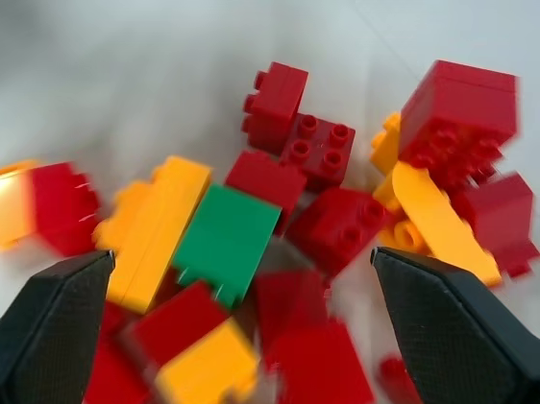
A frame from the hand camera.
<question>Could you tell me the width of the green block? In meters, please. Roughly is fine.</question>
<answer>0.03 m</answer>
<question>Let me know the depth of the large yellow-orange brick at (154, 210). In meters, please. Roughly is fine.</question>
<answer>0.13 m</answer>
